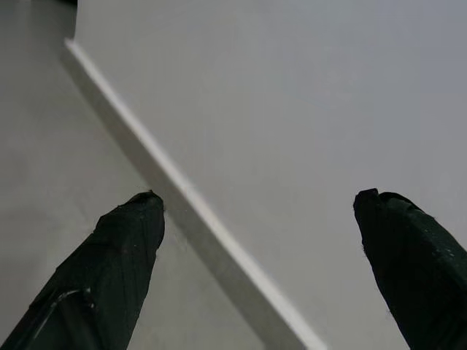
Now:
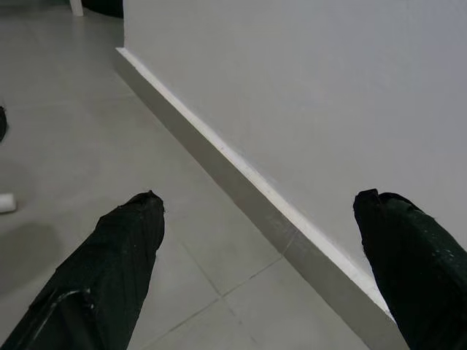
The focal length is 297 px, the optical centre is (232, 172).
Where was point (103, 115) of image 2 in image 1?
[38, 111]
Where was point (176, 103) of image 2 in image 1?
[123, 111]
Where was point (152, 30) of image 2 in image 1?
[107, 31]
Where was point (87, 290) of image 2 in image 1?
on the gripper
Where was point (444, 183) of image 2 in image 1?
hidden
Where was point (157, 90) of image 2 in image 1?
[104, 93]
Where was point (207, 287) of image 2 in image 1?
hidden
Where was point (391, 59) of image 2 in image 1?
[331, 111]
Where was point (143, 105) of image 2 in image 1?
[87, 106]
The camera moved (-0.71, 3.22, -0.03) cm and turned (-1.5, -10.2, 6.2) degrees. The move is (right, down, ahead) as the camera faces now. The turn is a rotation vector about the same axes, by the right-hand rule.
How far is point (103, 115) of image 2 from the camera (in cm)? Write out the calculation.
Match in image 1: (38, 111)
Lens distortion: small
With the camera's turn undone = (38, 111) rotated by (1.5, 10.2, -6.2) degrees = (100, 126)
Shift in y = 126 - 115 = 11 px
Pixels from centre = 126 - 172 = -46 px
Depth = (focal length · move down - pixels from centre · move ahead) / shift = (297 · 3.22 - (-46) · (-0.03)) / 11 = (956.34 - 1.38) / 11 = 954.96 / 11 = 86.8 cm
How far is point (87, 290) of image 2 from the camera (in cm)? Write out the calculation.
Match in image 1: it moves with the camera, so can't triangulate
Depth by eye ≈ 5.7 cm
